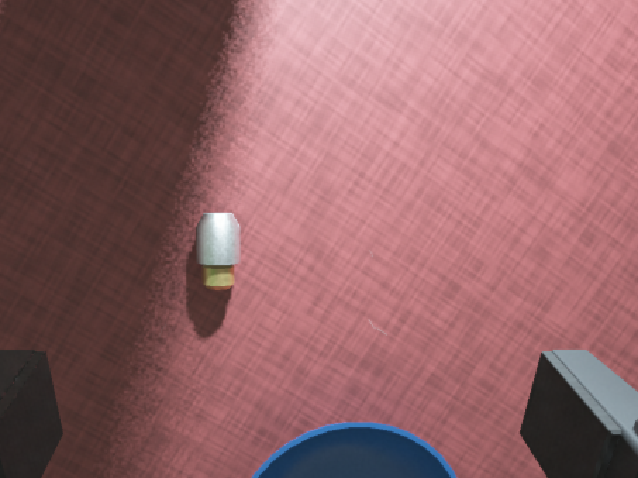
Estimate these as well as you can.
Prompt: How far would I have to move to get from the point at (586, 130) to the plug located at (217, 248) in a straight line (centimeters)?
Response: about 22.1 centimeters

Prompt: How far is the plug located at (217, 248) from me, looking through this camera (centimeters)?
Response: about 26.1 centimeters

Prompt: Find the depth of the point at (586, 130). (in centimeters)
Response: about 32.0 centimeters

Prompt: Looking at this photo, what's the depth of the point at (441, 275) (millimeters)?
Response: about 312 millimeters

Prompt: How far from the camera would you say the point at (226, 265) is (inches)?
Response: about 10.6 inches

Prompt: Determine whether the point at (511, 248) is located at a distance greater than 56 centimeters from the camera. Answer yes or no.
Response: no

